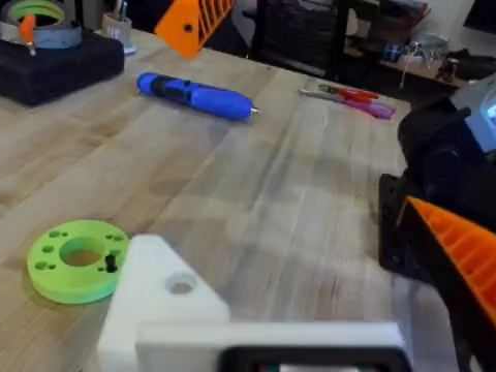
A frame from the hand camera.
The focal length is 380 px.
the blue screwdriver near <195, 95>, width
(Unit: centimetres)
Roughly 4.5 cm.
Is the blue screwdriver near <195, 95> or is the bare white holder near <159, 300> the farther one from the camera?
The blue screwdriver is further away.
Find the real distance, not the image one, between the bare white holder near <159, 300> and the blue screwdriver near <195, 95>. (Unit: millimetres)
Somewhere around 563 mm.
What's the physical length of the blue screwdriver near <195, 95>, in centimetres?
21.6 cm end to end.
